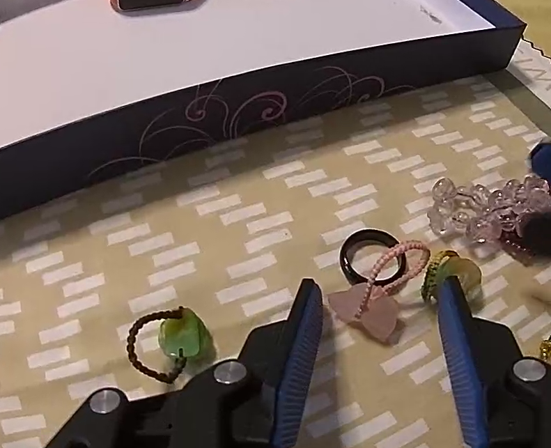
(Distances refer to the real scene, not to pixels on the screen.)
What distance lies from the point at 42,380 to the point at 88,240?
0.052m

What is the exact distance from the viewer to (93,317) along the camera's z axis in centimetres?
12.9

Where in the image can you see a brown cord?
(177,336)

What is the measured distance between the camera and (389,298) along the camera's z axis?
0.133 metres

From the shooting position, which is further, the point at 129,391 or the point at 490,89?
the point at 490,89

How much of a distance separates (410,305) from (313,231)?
4.2 cm

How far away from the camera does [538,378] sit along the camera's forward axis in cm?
6.7

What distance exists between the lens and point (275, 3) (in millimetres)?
237

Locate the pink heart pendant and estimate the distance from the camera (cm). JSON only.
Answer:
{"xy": [366, 315], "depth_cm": 13.0}

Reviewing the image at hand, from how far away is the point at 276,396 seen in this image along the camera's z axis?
0.268 ft

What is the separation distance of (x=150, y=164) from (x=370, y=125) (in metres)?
0.095

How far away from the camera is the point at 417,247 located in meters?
0.140

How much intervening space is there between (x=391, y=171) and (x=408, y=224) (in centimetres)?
2.6

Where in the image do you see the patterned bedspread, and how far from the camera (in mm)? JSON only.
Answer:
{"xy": [209, 235], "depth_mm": 148}

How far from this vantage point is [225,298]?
0.441ft

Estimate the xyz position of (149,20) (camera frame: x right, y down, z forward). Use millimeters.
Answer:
(-79, -113, 222)

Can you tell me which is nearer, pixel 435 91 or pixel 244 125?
pixel 244 125

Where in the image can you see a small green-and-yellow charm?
(467, 279)

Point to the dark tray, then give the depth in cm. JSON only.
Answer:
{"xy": [209, 123], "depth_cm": 15.9}

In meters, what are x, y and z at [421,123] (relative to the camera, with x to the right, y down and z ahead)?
(0.066, -0.046, 0.183)

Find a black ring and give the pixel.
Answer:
(366,256)

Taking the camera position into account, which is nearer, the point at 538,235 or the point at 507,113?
the point at 538,235

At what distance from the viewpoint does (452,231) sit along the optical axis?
0.150 meters
